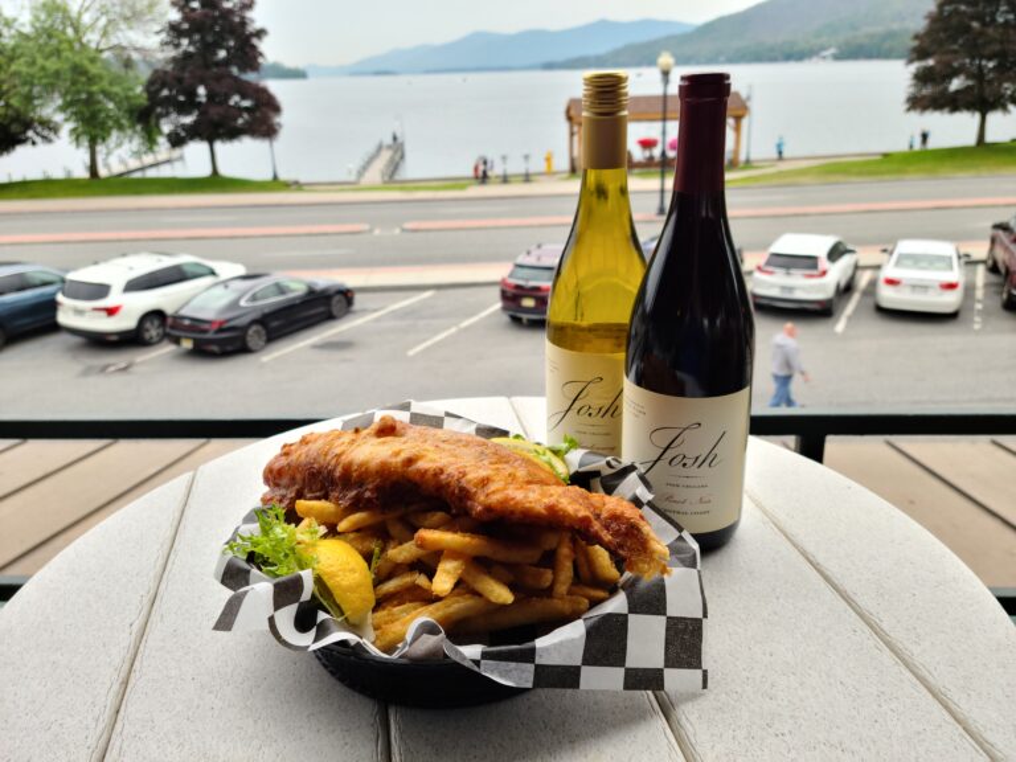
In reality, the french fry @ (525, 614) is 1.2 centimetres wide.
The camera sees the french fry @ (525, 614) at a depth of 50.6 centimetres.
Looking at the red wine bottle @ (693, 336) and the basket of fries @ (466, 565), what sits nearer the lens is the basket of fries.
